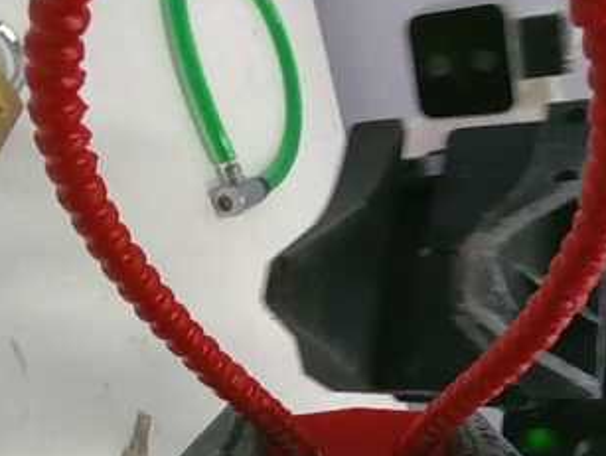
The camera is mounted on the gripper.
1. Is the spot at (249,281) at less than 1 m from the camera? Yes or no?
yes
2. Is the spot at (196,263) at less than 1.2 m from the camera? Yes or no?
yes
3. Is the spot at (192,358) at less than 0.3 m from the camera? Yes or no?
yes
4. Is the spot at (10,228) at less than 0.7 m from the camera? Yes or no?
yes
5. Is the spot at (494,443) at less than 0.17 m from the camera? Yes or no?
yes
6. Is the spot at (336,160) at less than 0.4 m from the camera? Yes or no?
no
